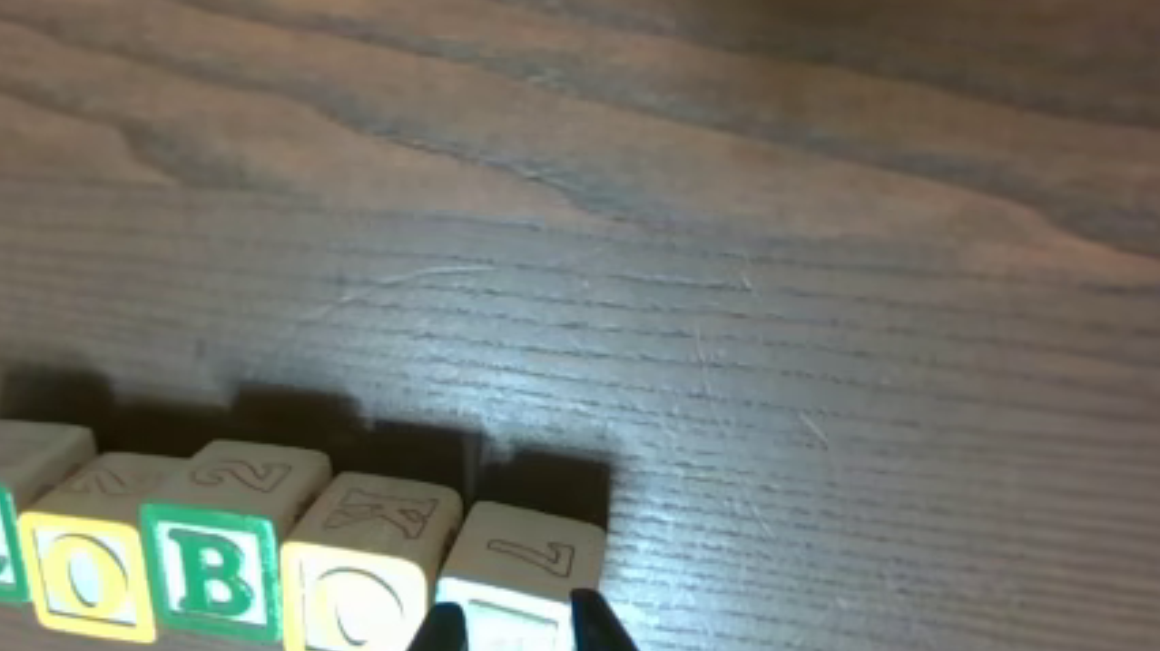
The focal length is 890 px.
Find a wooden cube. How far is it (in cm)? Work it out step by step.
Location: (80, 524)
Edges: (80, 632), (105, 456)
Span in the image = √((105 − 80)² + (632 − 456)²) = 178 px
True span ≈ 3.8 cm
Distance = focal length × true span / span in the image = 890 × 3.8 / 178 = 19.0 cm
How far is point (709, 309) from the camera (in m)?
0.171
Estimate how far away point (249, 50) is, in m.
0.175
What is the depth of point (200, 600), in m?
0.181
